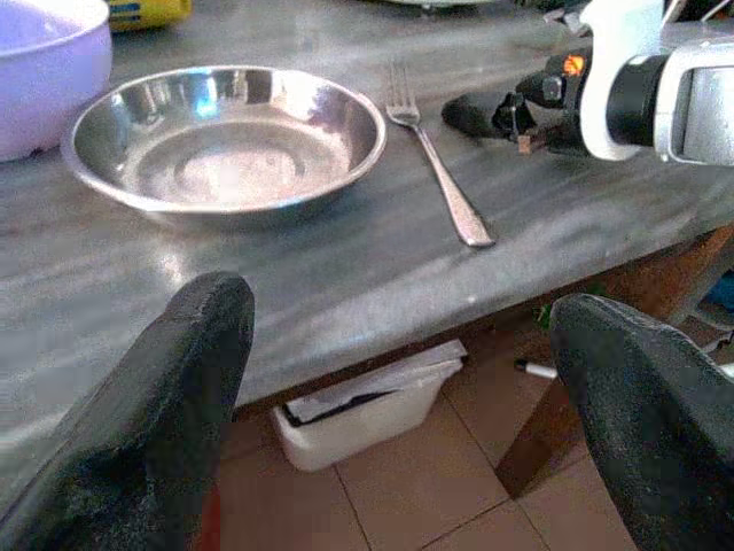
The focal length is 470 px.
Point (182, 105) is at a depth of 278 millimetres.
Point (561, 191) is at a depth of 267 millimetres.
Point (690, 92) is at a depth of 214 millimetres.
